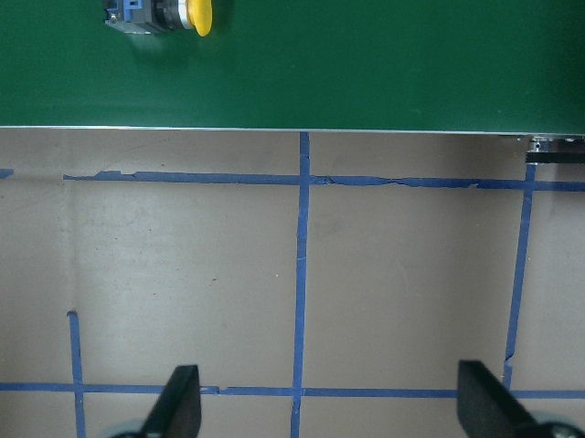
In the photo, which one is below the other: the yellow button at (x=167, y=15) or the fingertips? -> The fingertips appear below the yellow button at (x=167, y=15) in the photo.
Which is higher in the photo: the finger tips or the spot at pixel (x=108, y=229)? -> In the photo, the spot at pixel (x=108, y=229) appears higher than the finger tips.
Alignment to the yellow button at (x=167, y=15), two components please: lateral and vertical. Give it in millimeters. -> The offset is 110 millimeters to the left and 195 millimeters up.
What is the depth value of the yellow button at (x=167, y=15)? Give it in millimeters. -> Roughly 328 millimeters.
